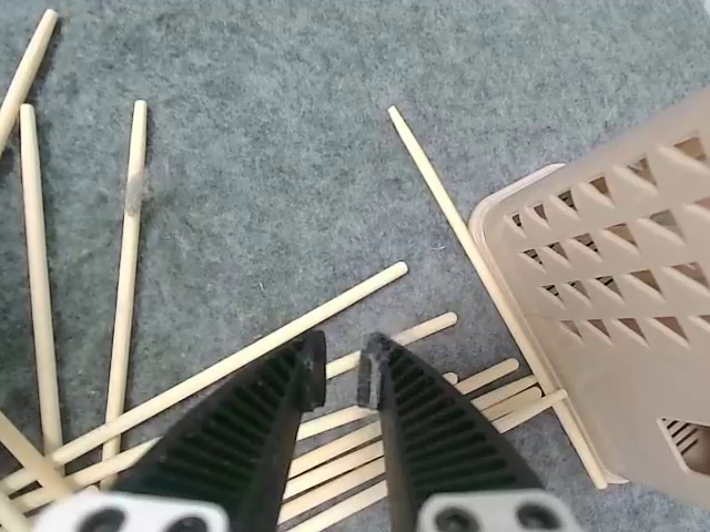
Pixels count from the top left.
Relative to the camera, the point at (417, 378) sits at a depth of 118 millimeters.
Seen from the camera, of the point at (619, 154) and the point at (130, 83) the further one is the point at (130, 83).
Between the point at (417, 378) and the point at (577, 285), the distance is 90 millimeters.
